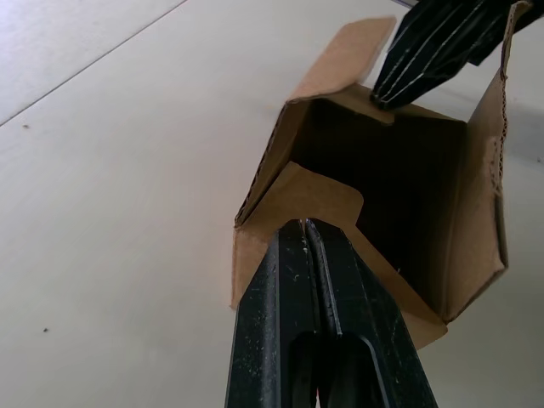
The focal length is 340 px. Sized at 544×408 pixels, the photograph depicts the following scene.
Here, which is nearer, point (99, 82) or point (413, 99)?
point (413, 99)

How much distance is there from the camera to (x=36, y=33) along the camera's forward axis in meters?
0.24

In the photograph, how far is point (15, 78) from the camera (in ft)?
0.71

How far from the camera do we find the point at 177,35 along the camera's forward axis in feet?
0.90

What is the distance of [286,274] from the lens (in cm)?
6.6

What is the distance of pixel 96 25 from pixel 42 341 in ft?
0.80

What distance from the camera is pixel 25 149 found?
18.5 centimetres

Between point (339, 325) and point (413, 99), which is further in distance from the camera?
point (413, 99)

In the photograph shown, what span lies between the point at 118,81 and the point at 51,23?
0.294 ft

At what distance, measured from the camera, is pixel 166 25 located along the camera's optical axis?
278 mm

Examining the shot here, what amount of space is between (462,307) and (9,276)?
174mm

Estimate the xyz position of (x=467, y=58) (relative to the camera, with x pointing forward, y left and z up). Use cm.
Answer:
(14.2, -8.4, 6.2)

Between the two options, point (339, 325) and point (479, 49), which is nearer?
point (339, 325)

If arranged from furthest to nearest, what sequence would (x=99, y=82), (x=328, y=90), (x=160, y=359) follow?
(x=99, y=82)
(x=160, y=359)
(x=328, y=90)

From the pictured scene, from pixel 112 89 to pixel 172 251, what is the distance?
0.436ft

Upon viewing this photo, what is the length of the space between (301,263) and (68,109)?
206mm

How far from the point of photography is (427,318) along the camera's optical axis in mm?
91

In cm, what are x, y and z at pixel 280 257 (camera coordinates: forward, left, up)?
(7.0, -0.1, -1.2)

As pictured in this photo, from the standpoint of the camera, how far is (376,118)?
0.14 metres

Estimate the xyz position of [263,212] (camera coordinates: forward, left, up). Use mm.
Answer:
(111, 3, -4)

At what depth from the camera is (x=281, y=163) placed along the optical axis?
0.12 metres

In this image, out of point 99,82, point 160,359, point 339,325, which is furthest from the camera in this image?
point 99,82

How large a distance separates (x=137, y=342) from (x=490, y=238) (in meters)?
0.13
